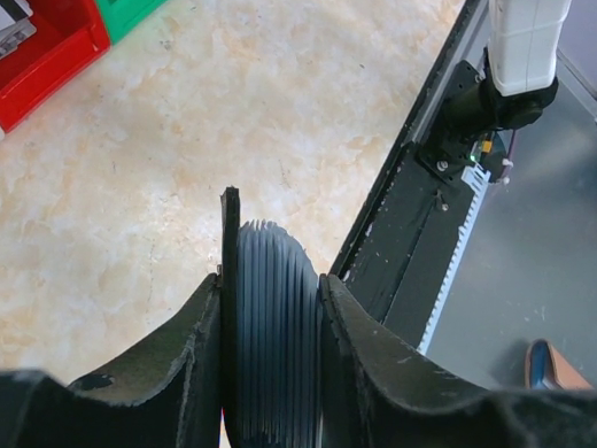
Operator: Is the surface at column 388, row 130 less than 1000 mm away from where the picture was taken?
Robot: Yes
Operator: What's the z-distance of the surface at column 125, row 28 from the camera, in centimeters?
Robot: Approximately 42.6 cm
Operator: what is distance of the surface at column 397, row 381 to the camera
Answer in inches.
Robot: Approximately 2.9 in
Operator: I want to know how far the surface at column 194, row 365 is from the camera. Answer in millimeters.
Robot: Approximately 84 mm
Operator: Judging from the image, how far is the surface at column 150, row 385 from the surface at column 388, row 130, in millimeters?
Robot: Approximately 569 mm
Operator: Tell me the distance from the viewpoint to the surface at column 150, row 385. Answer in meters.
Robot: Approximately 0.071 m
